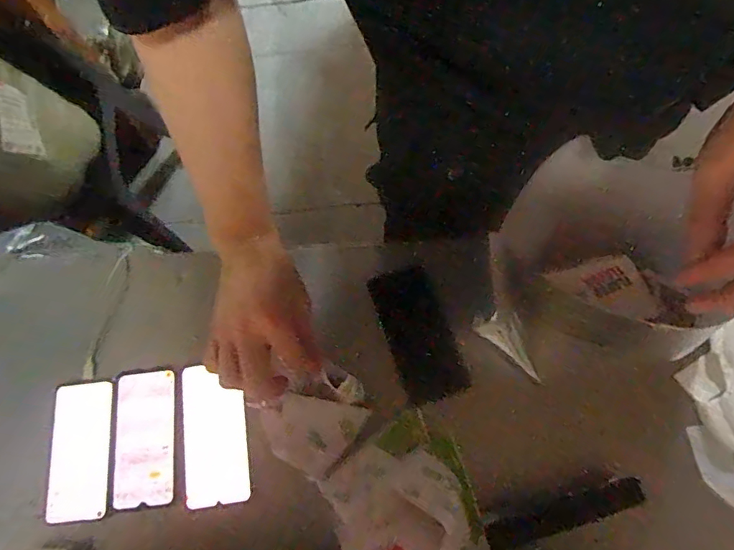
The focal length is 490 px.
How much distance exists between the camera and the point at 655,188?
0.467 meters

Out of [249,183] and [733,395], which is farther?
[733,395]

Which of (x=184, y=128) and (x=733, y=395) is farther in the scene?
(x=733, y=395)

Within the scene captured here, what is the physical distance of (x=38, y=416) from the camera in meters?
0.577

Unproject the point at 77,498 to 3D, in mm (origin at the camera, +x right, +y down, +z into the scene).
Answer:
(-324, 250, 542)

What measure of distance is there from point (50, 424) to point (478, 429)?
0.504 metres

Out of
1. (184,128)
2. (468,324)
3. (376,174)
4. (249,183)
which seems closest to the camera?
(184,128)

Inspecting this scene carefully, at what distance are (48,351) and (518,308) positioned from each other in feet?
1.885

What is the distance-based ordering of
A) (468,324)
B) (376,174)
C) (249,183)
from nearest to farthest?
1. (249,183)
2. (376,174)
3. (468,324)

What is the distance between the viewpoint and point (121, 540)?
542 millimetres

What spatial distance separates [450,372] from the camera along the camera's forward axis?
55.6 centimetres

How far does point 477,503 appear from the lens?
1.667 ft

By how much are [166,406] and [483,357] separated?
37.8 centimetres

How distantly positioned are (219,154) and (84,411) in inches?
14.46

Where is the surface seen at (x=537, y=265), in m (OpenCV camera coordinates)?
(0.183, -0.010, 0.522)

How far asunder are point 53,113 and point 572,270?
3.524 ft

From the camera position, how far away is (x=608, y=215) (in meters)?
0.490

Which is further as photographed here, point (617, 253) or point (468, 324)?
point (468, 324)

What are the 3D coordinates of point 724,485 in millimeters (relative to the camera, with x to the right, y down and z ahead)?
(390, 229, 530)

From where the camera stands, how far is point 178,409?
0.574 meters

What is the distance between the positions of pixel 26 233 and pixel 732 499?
943 millimetres

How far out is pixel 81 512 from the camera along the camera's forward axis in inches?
21.21

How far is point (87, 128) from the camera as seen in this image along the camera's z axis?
43.75 inches
